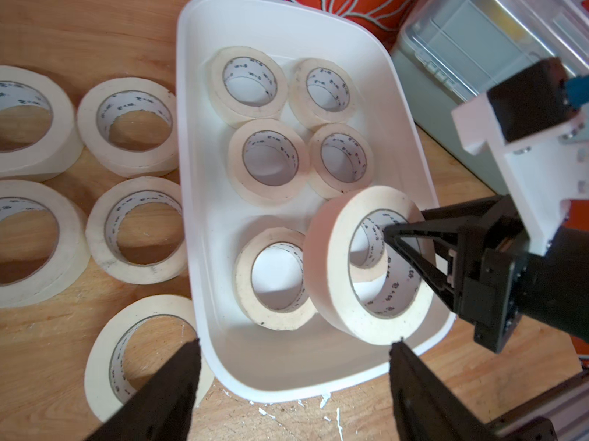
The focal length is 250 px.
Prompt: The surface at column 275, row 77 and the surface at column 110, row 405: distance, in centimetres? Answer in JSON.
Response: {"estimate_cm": 41.4}

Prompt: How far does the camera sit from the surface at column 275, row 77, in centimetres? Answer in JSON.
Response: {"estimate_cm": 37.3}

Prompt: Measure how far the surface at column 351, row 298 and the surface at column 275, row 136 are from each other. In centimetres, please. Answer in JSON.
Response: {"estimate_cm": 25.0}

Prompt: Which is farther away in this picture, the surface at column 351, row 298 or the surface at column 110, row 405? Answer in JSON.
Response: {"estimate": "surface at column 110, row 405"}

